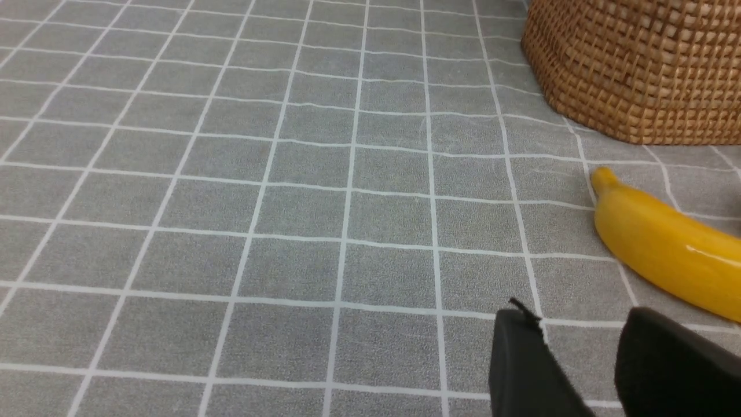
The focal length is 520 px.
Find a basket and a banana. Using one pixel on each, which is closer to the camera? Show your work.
Basket: pixel (637, 70), depth: about 31.1 cm
Banana: pixel (666, 242), depth: about 24.3 cm
Comparison: 24.3 < 31.1
Answer: banana
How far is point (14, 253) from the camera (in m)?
0.241
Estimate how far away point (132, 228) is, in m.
0.258
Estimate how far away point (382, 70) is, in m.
0.383
